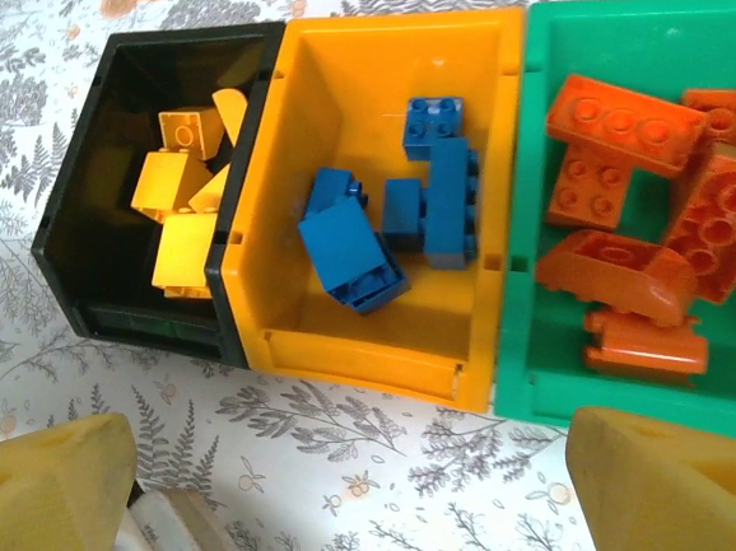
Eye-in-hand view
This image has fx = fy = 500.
Input: Checking: how far is the blue lego located at (433, 117) from my camera right now?
Output: 28.2 centimetres
Input: How far is the blue lego located at (433, 117) laterally from where the fingertips are?
Output: right: 5.1 centimetres
Input: What's the vertical misalignment between the gripper heading and the blue lego located at (433, 117), seen in the wrist cam?
Output: up: 1.8 centimetres
Input: I'm the arm. In my wrist camera, how far is the yellow bin located at (348, 74) above or below where I'm pointing?
Output: up: 4.1 centimetres
Input: Robot, how far forward along the approach axis is the yellow bin located at (348, 74) from your fingertips?
Output: 22.5 centimetres
